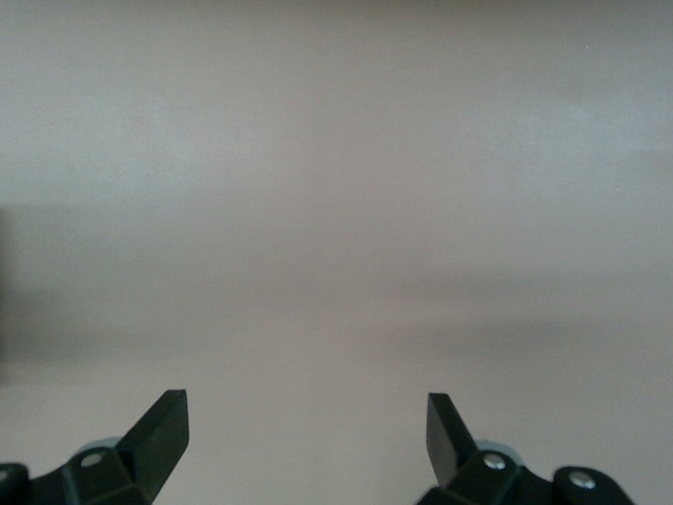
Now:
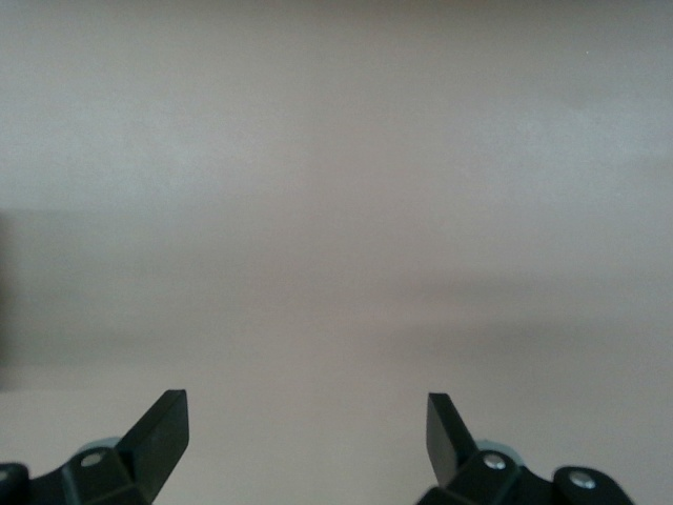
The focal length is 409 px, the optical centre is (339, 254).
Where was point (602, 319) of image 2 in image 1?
[601, 314]
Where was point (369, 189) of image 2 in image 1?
[368, 185]
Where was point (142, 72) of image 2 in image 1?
[140, 66]
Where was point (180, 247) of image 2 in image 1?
[179, 243]
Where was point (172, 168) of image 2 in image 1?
[171, 163]
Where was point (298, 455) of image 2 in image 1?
[297, 450]
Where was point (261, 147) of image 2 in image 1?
[260, 142]
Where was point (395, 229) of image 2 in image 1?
[395, 225]
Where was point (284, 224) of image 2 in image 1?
[283, 219]
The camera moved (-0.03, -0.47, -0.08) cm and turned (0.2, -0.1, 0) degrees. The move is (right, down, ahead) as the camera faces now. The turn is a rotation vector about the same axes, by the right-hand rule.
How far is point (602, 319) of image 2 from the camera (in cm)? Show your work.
Same point in image 1: (601, 314)
Lens distortion: small
With the camera's turn undone = (601, 314) rotated by (-0.2, 0.1, 0) degrees = (602, 316)
Shift in y = 316 - 319 = -3 px, too small to triangulate
Estimated depth ≈ 57.4 cm
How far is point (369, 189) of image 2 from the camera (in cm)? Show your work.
Same point in image 1: (368, 185)
Lens distortion: small
With the camera's turn undone = (368, 185) rotated by (-0.2, 0.1, 0) degrees = (369, 186)
Shift in y = 186 - 189 = -3 px, too small to triangulate
Estimated depth ≈ 54.3 cm
